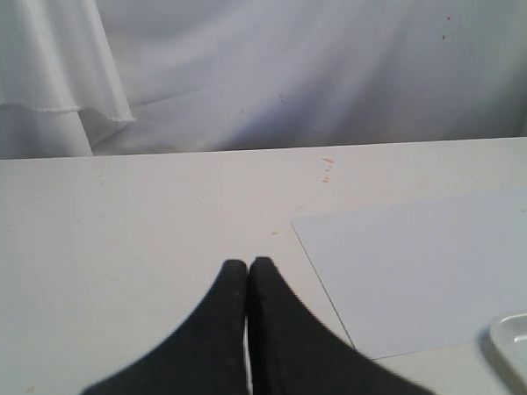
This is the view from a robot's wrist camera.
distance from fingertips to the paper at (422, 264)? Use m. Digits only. 0.365
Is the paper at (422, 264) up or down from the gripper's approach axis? down
